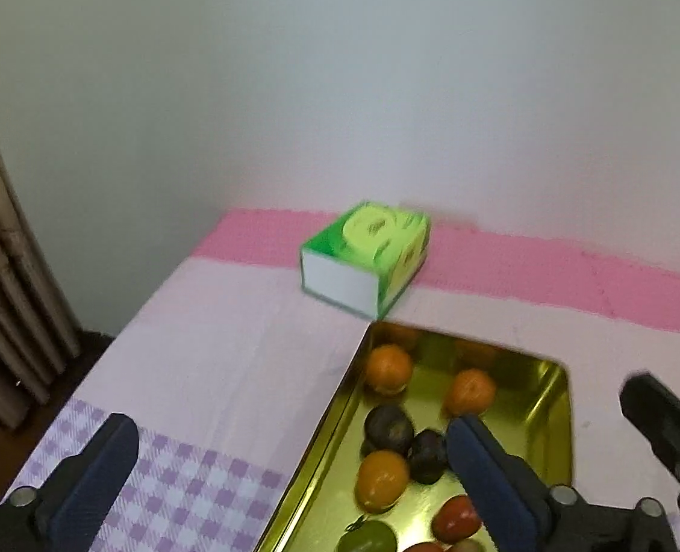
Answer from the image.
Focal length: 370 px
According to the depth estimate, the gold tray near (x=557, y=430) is 23.7 cm from the camera.
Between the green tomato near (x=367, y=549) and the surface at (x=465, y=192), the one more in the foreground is the green tomato near (x=367, y=549).
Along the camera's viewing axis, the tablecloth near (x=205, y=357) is 33.6 cm out.
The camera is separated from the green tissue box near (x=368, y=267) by 34.8 cm.
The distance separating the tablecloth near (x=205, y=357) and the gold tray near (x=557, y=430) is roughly 32.2 cm.
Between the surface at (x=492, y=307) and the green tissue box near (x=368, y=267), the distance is 15.6 cm.
